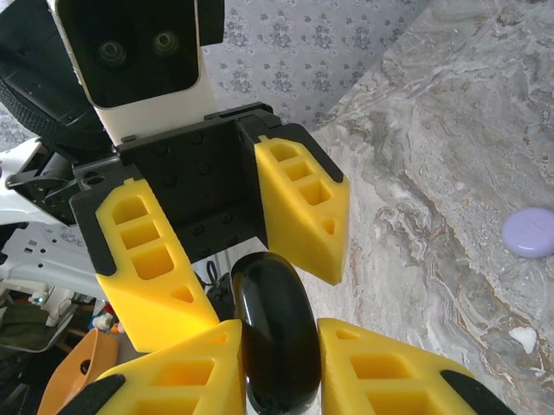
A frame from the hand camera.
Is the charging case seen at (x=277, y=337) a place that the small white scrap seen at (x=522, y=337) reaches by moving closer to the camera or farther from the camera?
closer
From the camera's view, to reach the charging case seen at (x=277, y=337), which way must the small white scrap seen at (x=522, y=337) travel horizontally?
left
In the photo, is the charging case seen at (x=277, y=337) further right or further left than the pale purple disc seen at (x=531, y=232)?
left
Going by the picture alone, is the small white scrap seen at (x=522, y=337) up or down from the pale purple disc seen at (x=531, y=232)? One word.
down
